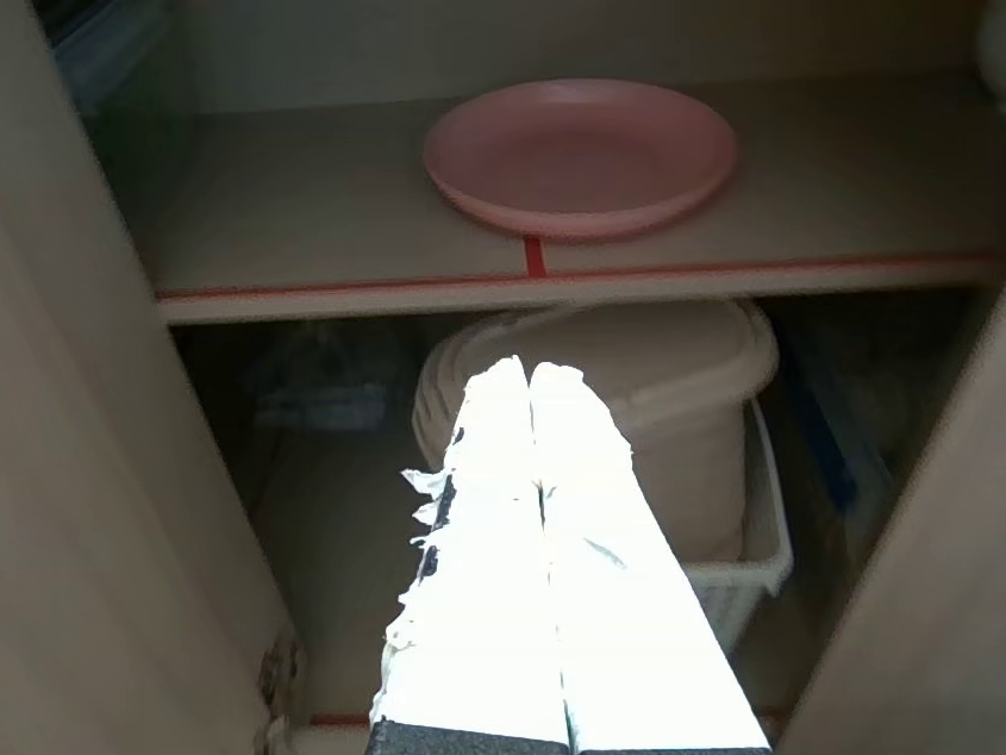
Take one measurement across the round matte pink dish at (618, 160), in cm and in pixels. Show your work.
Actual size ≈ 19.4 cm
Edge pixels: (424, 160), (735, 160)
Size in the image = 735 − 424 = 311 px
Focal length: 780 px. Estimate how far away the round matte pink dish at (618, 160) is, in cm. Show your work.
Depth = focal length × actual size / size in the image = 780 × 19.4 / 311 = 48.7 cm
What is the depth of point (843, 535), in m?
0.612
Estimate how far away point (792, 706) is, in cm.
57.3
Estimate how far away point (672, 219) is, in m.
0.456
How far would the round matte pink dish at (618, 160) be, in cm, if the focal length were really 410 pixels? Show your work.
Depth = focal length × actual size / size in the image = 410 × 19.4 / 311 = 25.6 cm
